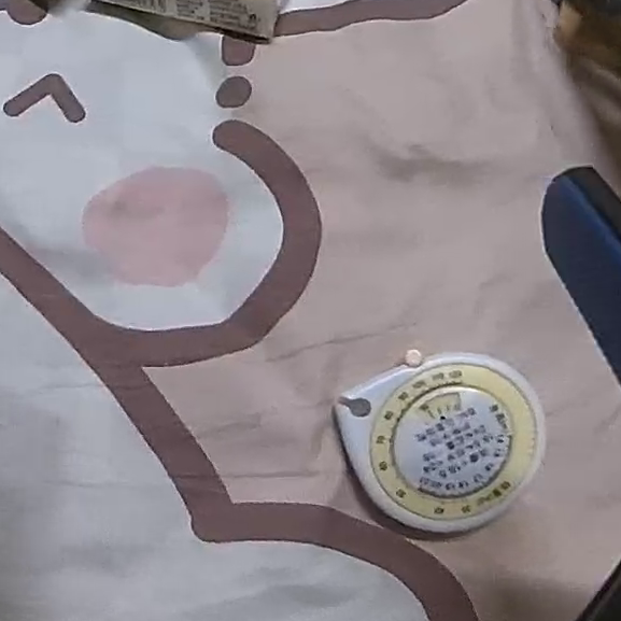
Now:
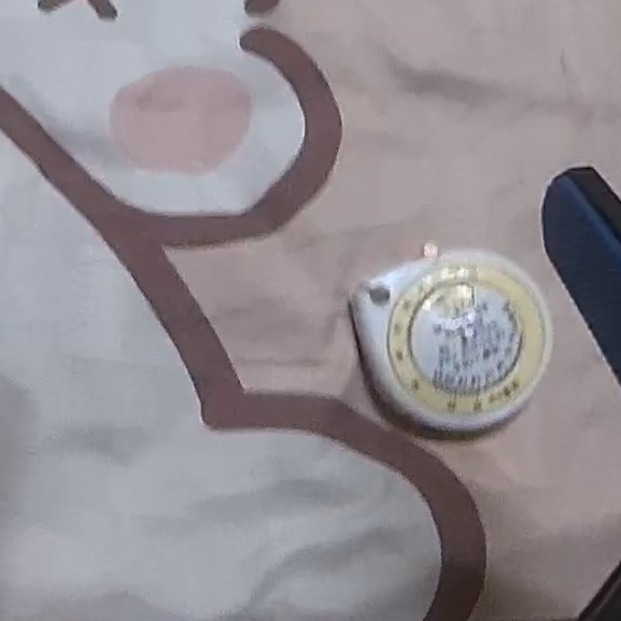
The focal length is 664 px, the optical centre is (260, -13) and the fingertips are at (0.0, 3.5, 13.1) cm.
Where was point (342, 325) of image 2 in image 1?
[328, 436]
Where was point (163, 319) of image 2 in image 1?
[148, 438]
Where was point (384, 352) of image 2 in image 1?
[368, 465]
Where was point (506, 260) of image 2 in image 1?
[493, 360]
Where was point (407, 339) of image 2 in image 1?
[390, 450]
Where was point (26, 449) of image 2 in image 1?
[27, 566]
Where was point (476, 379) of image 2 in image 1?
[464, 483]
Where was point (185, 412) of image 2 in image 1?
[176, 527]
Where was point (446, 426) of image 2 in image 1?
[436, 529]
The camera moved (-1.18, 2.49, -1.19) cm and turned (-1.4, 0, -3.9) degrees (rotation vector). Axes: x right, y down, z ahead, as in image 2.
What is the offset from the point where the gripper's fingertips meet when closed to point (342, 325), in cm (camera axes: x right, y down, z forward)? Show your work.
In image 1: (328, 436)
Lens distortion: too large to triangulate
Depth by eye ≈ 16.2 cm
Right of the camera ≈ 2.2 cm
Down from the camera ≈ 9.1 cm
Offset = (right, down, depth) - fingertips = (2.2, 9.1, 16.2) - (0.0, 3.5, 13.1) = (2.2, 5.6, 3.1) cm
Would closing now pinch that exact spot? no
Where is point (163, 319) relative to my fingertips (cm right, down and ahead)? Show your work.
In image 1: (148, 438)
Lens distortion: too large to triangulate
Depth by eye ≈ 15.8 cm
Right of the camera ≈ -2.6 cm
Down from the camera ≈ 8.7 cm
Offset = (right, down, depth) - fingertips = (-2.6, 8.7, 15.8) - (0.0, 3.5, 13.1) = (-2.6, 5.2, 2.7) cm
Would closing now pinch that exact spot? no
